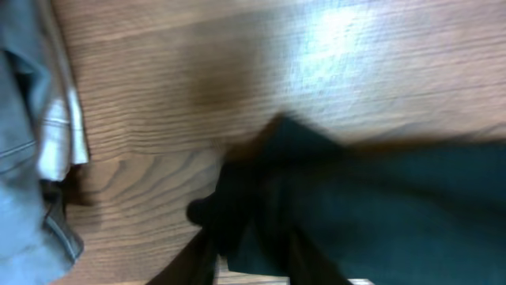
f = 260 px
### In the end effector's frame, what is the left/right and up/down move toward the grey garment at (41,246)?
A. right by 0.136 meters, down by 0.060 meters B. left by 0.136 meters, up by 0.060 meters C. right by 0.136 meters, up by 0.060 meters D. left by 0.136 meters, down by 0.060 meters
D

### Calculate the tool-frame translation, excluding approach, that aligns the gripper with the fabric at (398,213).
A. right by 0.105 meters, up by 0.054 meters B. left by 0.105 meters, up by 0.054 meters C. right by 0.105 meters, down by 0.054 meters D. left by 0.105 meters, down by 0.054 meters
C

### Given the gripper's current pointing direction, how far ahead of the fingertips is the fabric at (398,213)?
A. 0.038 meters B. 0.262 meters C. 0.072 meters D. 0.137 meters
C

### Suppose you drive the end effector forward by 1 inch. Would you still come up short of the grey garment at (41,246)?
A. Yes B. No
A

